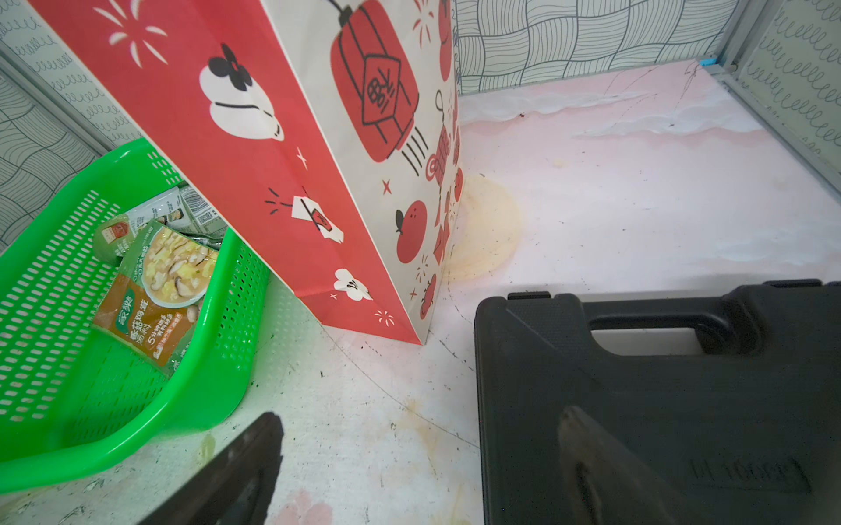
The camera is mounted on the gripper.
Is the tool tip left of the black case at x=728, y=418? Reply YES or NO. YES
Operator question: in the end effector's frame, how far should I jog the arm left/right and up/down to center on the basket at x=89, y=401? Aligning the claw with the basket at x=89, y=401 in the gripper frame takes 325 millimetres to the left and 161 millimetres down.
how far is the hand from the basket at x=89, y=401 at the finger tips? The gap is 387 millimetres.
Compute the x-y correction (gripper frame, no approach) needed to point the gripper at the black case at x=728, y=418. You'd move 153 millimetres to the right and 43 millimetres down.
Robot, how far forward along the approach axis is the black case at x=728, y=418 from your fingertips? It's 35 millimetres.
